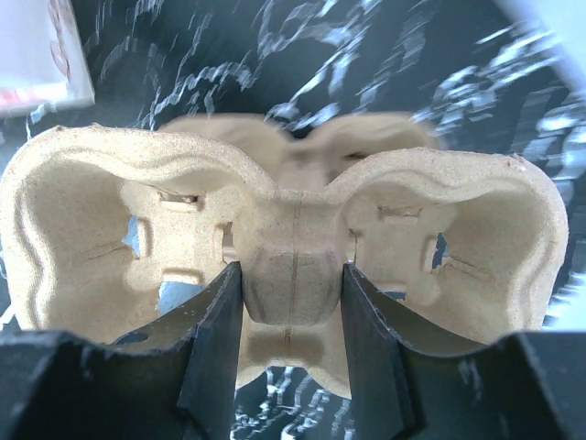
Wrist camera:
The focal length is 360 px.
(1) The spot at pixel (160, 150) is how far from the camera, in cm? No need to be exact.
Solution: 12 cm.
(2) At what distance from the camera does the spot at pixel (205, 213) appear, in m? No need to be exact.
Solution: 0.16 m.
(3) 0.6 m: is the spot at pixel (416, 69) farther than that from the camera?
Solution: No.
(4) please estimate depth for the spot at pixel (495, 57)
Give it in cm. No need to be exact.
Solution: 33 cm.
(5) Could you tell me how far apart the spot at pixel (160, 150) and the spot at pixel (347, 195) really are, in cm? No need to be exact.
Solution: 6 cm.
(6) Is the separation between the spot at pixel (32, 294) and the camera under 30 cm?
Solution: Yes.
